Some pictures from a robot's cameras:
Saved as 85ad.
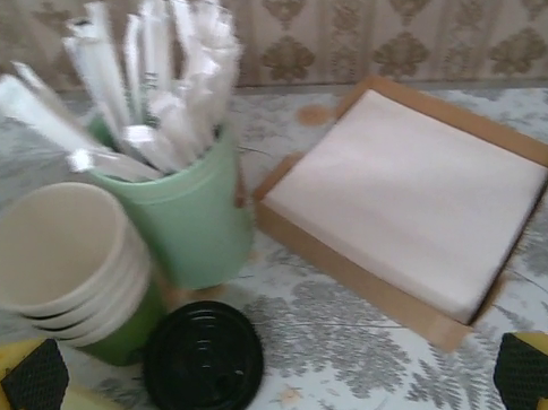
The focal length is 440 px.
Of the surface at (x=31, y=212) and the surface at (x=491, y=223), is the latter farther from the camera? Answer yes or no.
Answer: yes
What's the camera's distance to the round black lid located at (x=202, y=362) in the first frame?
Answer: 13.7 inches
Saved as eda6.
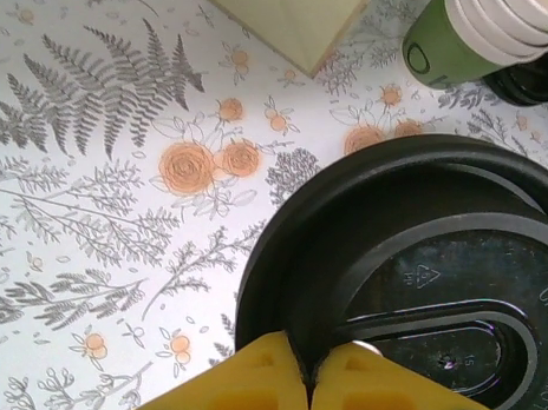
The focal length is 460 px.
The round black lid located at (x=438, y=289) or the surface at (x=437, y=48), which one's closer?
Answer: the round black lid located at (x=438, y=289)
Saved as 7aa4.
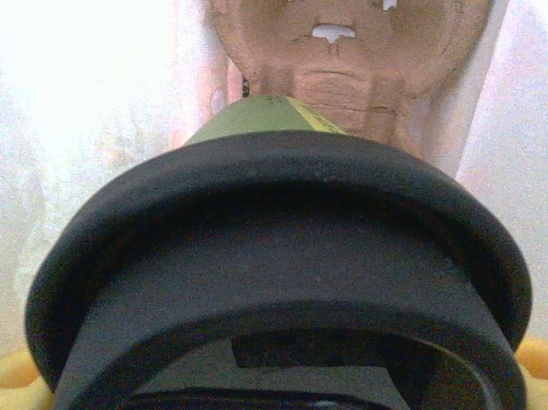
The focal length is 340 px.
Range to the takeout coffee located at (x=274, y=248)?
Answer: 1.8 inches
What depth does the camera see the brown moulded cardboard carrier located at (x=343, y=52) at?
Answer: 6.4 inches
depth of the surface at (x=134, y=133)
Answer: 7.7 inches
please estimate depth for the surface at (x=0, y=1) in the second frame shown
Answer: 13.4 inches
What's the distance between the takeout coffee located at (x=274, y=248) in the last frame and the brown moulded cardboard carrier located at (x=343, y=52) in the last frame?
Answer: 5.8 inches
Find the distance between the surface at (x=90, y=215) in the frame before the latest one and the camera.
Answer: 13.2 inches
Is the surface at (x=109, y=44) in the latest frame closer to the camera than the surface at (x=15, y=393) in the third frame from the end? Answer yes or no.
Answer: no
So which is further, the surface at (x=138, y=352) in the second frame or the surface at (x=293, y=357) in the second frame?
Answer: the surface at (x=138, y=352) in the second frame
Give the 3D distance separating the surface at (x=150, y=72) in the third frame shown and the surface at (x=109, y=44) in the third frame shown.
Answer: 1.0 inches
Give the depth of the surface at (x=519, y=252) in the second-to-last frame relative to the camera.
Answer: 3.4 inches
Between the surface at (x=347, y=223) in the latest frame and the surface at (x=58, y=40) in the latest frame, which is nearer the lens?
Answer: the surface at (x=347, y=223) in the latest frame
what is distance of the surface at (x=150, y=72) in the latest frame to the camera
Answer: 7.2 inches
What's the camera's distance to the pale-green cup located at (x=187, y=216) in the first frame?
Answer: 12.5 inches
